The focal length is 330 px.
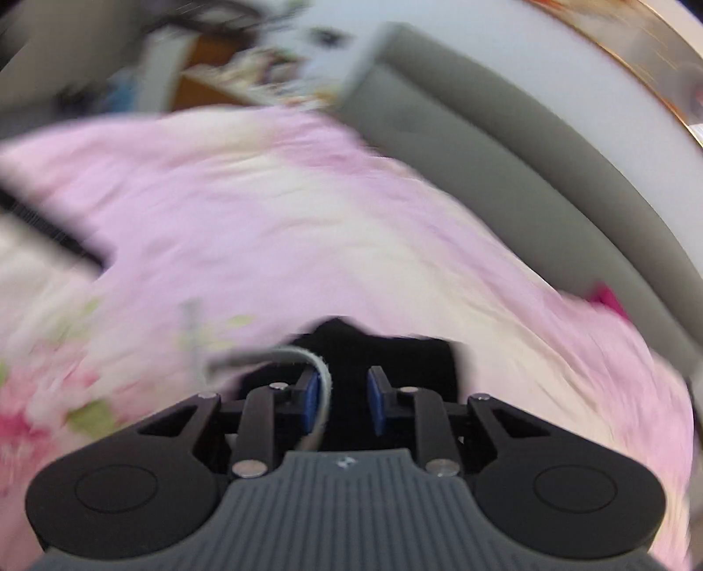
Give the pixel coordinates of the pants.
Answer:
(413, 359)

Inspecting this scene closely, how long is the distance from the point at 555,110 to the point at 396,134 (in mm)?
622

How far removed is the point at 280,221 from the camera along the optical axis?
0.417 m

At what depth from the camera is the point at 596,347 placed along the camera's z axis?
559 mm

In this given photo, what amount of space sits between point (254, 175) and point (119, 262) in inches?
11.48

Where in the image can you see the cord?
(323, 382)

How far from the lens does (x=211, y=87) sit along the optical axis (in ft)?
3.491

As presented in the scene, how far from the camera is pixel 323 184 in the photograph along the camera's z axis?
569 mm

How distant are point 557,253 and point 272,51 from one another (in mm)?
1606

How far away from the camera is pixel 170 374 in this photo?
0.697ft

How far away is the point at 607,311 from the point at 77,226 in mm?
1077

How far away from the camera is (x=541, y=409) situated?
38.9cm

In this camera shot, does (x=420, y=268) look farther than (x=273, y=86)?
No

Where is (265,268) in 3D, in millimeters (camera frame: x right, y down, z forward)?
(-90, -28, 341)

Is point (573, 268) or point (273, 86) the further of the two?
point (273, 86)

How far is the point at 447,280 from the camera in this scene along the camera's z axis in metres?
0.515

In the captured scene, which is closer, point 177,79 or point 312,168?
point 312,168

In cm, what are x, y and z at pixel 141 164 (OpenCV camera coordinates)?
(-28.3, -17.5, 35.4)

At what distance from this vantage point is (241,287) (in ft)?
1.011
